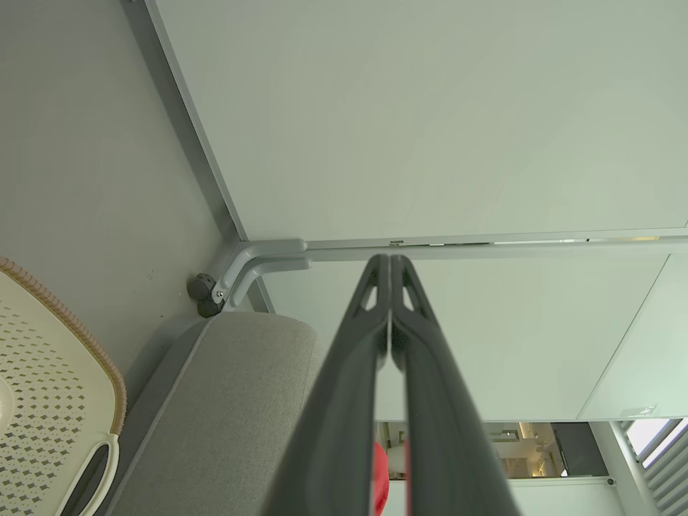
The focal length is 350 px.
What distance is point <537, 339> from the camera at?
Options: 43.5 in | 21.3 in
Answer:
43.5 in
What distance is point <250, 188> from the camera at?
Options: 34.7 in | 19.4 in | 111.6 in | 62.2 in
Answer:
34.7 in
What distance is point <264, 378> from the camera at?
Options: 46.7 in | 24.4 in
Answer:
24.4 in
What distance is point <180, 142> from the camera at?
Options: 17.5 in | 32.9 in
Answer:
32.9 in
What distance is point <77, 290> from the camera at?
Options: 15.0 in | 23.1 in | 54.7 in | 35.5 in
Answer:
23.1 in
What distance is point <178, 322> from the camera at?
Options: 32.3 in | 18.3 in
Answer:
32.3 in
